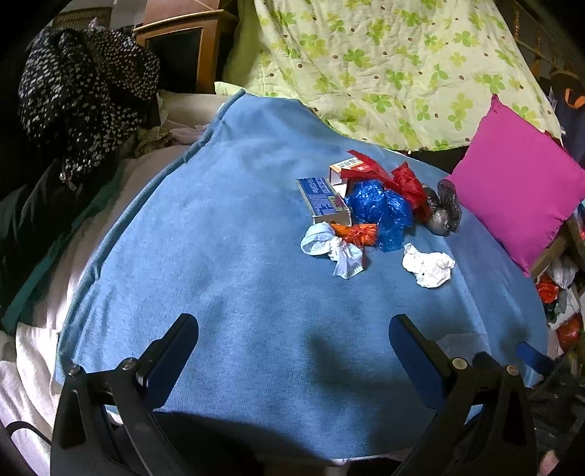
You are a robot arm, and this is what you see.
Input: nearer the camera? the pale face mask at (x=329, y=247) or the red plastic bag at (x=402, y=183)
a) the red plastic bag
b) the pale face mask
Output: b
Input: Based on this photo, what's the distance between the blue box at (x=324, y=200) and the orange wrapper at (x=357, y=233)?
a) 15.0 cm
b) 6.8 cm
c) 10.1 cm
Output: b
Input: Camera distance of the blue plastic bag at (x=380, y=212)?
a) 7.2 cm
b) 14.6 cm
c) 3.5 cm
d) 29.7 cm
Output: d
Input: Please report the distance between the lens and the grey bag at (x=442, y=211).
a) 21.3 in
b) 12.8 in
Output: b
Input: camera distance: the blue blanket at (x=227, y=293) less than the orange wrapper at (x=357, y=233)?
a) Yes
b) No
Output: a
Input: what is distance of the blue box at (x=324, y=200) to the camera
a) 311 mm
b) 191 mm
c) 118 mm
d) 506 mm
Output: a
